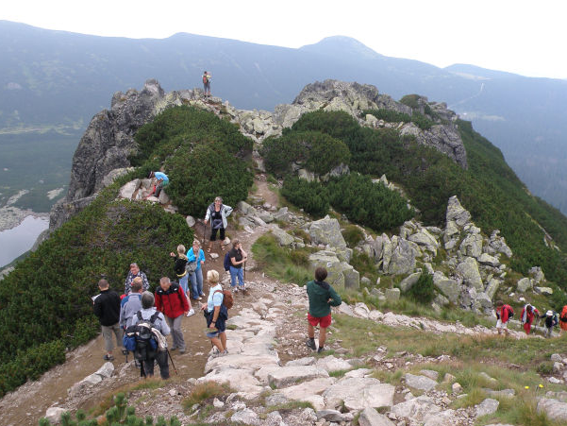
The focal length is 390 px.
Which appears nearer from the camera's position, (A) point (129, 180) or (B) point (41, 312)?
(B) point (41, 312)

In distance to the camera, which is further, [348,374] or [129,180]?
[129,180]

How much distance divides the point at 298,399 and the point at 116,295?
5341mm

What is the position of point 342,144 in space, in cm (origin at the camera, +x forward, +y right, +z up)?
(3060, 469, 534)

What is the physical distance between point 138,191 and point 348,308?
11.8m

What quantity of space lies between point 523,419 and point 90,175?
34791 millimetres

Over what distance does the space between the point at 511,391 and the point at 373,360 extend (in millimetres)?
3105

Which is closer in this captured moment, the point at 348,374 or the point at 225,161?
the point at 348,374

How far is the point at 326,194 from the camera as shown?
81.7 feet

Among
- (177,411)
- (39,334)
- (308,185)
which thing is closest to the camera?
(177,411)

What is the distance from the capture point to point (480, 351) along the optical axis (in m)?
8.86

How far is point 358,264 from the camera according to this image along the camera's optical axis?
2028cm

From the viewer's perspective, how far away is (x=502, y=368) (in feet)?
25.1

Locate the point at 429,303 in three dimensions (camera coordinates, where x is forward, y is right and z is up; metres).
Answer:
(18.58, 7.21, -4.45)

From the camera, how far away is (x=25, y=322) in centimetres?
1193

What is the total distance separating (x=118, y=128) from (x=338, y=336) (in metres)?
30.9

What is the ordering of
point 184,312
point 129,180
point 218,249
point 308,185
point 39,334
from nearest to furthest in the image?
point 184,312 → point 39,334 → point 218,249 → point 129,180 → point 308,185

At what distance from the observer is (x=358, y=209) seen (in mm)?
24429

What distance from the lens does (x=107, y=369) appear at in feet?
30.6

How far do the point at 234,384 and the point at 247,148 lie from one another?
2309 cm

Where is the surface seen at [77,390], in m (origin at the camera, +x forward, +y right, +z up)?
(8.88, -4.65, -4.03)

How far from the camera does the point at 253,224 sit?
63.5ft

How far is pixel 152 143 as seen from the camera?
2984 cm
